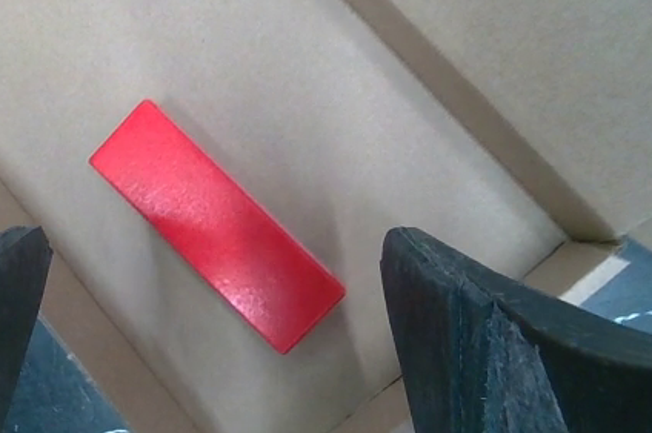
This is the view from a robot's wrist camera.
Q: Measuring sideways from the red block at (205, 215), which edge of the frame, right or left, could a ruler reach in the shortest distance?
A: left
Q: Gust hitting the red block at (205, 215) on its outward-facing side: would it move left or right in the photo?
A: right
